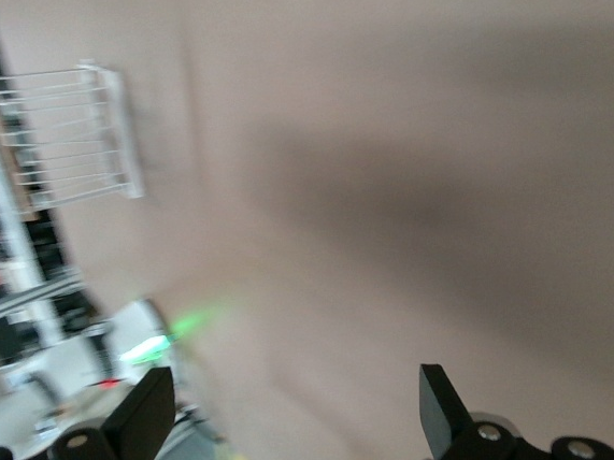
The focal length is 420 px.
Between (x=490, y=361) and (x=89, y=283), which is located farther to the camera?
(x=89, y=283)

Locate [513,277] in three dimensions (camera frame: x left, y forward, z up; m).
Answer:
(-0.163, 0.322, -0.038)

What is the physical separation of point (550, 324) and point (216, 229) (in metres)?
0.473

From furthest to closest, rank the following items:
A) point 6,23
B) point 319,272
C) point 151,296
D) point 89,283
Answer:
1. point 89,283
2. point 6,23
3. point 151,296
4. point 319,272

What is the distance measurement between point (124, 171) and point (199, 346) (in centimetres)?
38.3

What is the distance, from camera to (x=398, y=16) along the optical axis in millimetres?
319

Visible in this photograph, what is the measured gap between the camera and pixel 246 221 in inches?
22.66

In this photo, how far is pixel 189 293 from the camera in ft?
2.657

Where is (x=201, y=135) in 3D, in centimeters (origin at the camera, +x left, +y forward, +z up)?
(14.7, 58.7, 13.2)

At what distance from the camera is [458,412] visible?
4.54 inches

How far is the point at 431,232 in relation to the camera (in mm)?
365

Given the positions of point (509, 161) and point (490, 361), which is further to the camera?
point (490, 361)

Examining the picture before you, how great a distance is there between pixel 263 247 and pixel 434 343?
0.261 meters

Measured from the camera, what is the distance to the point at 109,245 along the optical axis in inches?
43.35

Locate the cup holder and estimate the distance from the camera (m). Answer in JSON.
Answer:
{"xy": [68, 140], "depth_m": 0.974}

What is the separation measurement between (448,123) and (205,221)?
44.3cm

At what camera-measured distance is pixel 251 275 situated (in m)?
0.617

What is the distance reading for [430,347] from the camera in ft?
1.339
